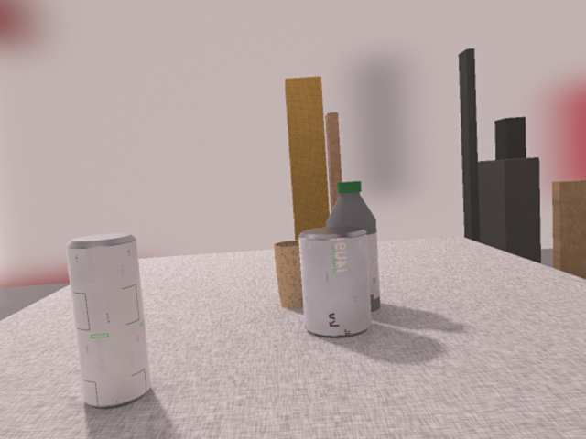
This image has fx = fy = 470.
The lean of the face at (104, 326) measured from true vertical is 0°.
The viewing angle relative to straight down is 84°.
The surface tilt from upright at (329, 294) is 0°.
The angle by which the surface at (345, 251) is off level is 90°.
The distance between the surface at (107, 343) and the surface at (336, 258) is 228 mm.
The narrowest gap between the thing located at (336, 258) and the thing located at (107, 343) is 174 mm.
